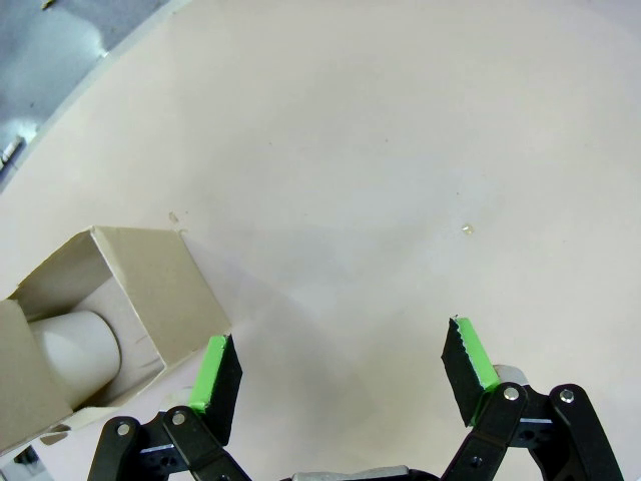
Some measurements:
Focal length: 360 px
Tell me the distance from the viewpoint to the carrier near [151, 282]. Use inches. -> Close to 7.4in.
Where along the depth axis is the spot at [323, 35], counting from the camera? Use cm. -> 24.8cm.
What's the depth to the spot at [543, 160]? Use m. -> That's 0.220m.
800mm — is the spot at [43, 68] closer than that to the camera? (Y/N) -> N.
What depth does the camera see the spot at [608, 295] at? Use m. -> 0.208m from the camera.
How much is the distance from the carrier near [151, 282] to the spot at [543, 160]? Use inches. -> 10.6in
